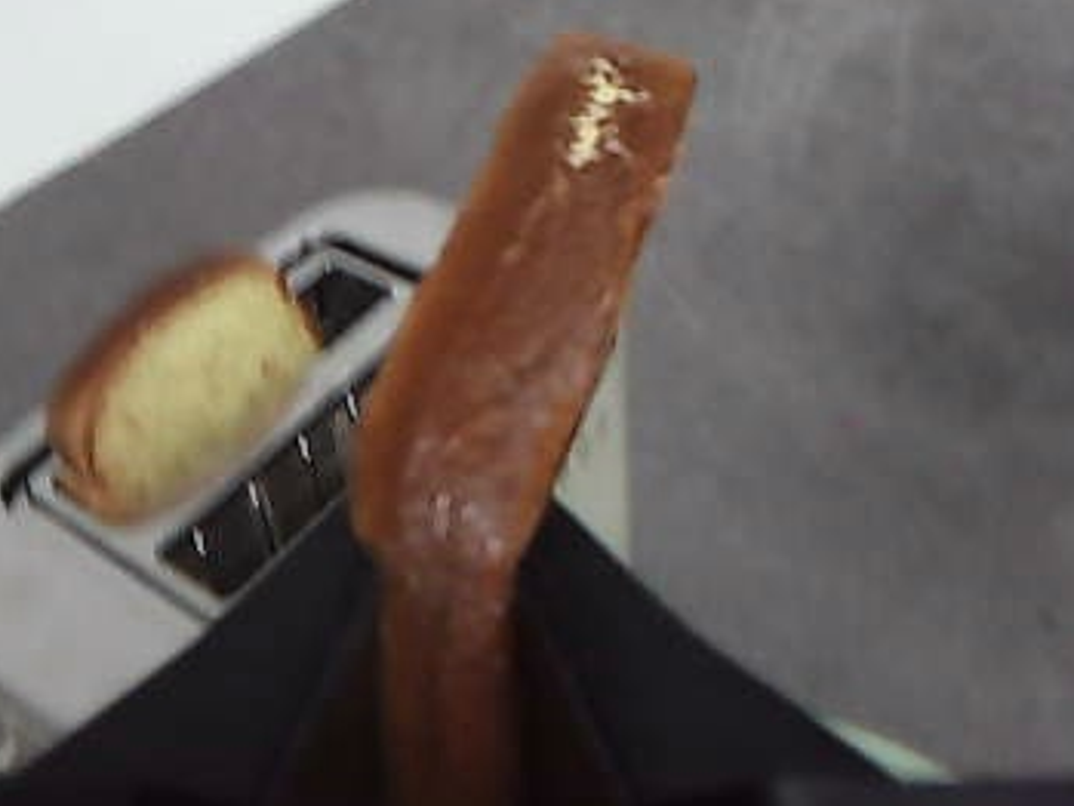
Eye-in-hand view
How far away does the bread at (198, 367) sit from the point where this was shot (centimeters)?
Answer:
It's about 47.5cm away.
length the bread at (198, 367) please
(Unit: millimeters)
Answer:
Around 100mm, longest side.
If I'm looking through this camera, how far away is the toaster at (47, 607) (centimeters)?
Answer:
It's 42.9cm away.
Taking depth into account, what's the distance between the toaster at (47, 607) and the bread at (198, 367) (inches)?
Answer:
Just about 3.6in.
